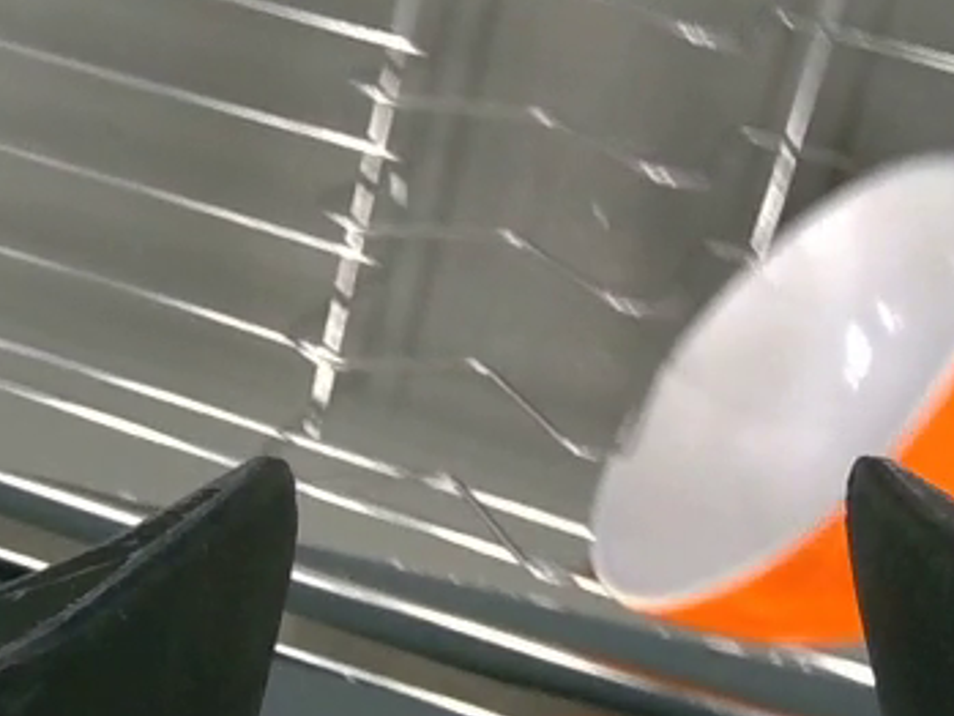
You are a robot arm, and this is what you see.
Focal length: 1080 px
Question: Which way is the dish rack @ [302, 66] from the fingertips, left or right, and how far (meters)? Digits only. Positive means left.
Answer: 0.084

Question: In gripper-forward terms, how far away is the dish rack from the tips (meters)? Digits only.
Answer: 0.189

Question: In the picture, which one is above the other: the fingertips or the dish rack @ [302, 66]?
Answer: the dish rack @ [302, 66]

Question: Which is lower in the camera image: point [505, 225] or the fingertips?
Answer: the fingertips

